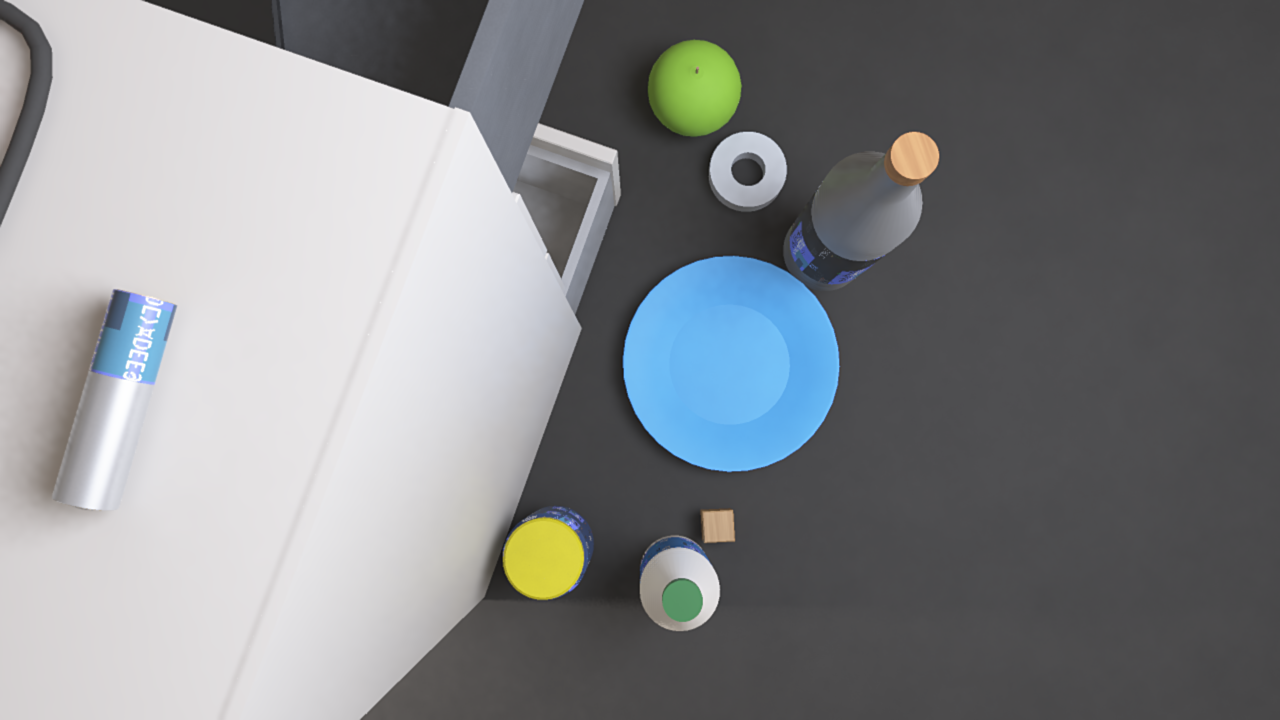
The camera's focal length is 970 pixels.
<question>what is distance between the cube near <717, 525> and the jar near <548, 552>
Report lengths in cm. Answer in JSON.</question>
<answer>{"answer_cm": 16.9}</answer>
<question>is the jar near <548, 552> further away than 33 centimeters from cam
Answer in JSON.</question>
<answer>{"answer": true}</answer>
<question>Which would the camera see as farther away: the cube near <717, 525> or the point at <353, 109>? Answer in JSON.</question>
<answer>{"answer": "cube near <717, 525>"}</answer>
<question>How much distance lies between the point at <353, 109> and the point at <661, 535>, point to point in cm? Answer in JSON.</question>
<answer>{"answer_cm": 62.8}</answer>
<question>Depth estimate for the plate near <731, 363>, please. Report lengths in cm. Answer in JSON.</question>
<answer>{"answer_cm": 89.0}</answer>
